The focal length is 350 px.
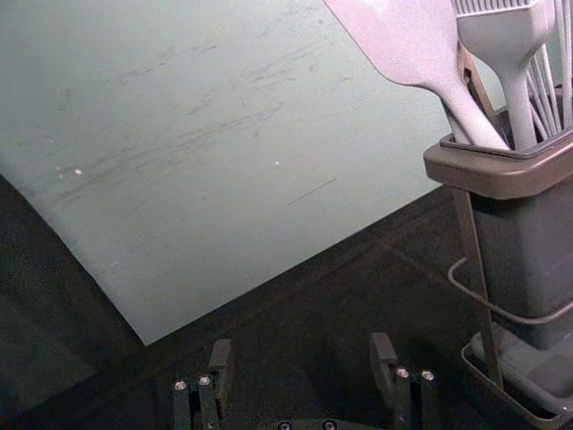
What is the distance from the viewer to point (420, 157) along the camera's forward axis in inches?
31.61

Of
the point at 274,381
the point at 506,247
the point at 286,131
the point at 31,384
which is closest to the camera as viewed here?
the point at 506,247

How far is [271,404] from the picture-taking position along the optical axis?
29.1cm

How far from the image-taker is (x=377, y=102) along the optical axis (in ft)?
2.380

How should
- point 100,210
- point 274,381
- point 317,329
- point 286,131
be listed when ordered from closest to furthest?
point 274,381 → point 317,329 → point 100,210 → point 286,131

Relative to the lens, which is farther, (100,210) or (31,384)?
(100,210)

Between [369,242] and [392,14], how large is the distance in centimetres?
30.9

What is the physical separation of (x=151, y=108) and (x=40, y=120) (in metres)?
0.166

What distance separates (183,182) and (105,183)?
13.0cm

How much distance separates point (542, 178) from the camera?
0.433 ft

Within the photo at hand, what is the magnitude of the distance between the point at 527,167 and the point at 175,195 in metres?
0.594

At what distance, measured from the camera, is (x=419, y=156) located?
802 millimetres

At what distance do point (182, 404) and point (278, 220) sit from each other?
603 mm

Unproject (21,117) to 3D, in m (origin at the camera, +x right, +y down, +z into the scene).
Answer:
(-0.407, -0.141, 0.535)

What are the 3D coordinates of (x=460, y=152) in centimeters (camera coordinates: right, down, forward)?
(8.2, -2.7, 16.7)

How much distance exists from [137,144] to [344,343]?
1.566 ft

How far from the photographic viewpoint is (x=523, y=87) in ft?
0.488

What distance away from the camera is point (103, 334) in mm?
604

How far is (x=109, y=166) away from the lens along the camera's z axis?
1.951ft

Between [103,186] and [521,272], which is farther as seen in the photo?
[103,186]

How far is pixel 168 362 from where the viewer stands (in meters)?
0.380

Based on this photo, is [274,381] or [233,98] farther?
[233,98]

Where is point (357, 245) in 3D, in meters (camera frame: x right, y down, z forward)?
(0.084, 0.043, 0.424)
